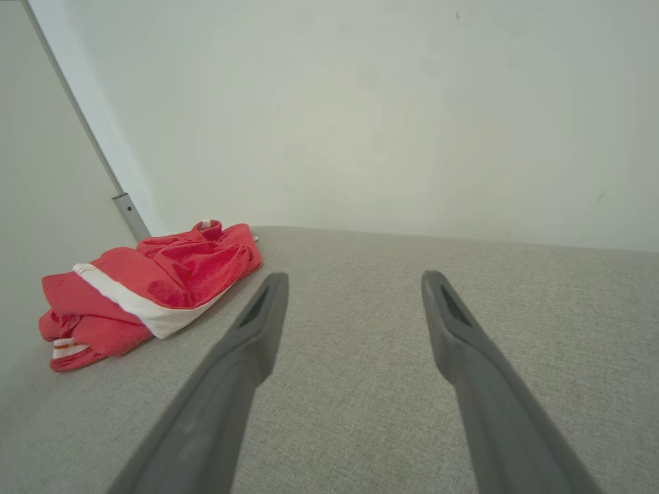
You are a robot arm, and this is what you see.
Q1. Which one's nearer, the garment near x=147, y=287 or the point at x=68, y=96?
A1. garment near x=147, y=287

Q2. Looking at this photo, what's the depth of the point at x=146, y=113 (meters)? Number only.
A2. 0.851

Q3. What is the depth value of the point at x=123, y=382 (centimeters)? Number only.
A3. 29.0

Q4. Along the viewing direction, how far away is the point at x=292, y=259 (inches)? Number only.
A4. 15.9

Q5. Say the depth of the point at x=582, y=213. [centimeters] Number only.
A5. 39.6

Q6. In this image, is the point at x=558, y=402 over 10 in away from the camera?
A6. no

